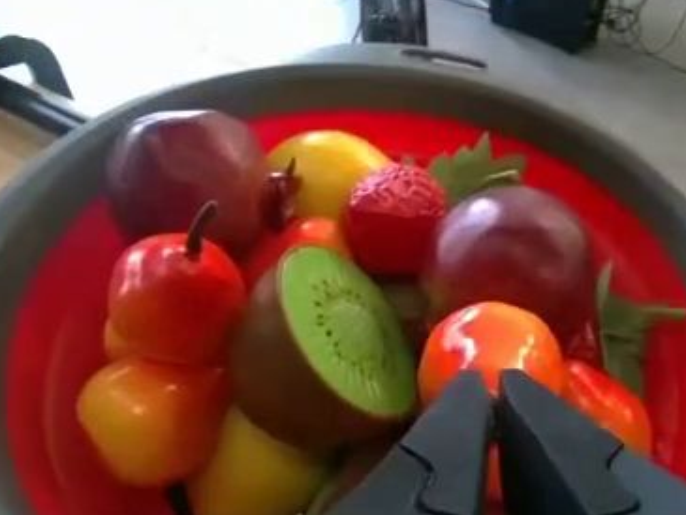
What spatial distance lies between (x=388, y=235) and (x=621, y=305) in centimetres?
7.1

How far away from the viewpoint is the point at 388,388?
0.137 m

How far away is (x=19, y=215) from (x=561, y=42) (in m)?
2.860

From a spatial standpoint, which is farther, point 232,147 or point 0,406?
point 232,147

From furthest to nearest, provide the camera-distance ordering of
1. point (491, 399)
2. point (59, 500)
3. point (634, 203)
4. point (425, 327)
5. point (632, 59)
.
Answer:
point (632, 59), point (634, 203), point (425, 327), point (59, 500), point (491, 399)

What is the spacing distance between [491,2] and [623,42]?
633 millimetres

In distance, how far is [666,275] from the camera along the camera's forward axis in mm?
163

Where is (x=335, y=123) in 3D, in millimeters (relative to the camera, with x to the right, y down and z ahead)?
(-2, -48, 225)

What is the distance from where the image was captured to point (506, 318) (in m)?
0.125

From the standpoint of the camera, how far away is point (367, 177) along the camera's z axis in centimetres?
17.3

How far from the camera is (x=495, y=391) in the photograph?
10.6 centimetres

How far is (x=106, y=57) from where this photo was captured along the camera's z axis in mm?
2380

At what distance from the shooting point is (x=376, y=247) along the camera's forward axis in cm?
16.6

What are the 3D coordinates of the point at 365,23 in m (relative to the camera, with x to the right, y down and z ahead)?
(0.072, -0.675, 1.791)

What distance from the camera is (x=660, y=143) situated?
2.061 meters

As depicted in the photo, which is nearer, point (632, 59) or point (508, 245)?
point (508, 245)

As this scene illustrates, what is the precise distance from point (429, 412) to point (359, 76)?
0.541ft

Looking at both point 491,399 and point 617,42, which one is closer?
point 491,399

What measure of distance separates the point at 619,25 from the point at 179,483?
3064 millimetres

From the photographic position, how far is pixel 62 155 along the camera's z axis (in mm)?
184

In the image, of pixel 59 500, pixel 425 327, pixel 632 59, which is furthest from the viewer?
pixel 632 59

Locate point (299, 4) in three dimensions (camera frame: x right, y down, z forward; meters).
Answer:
(-0.176, -1.111, 2.773)

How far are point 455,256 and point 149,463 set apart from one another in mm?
84
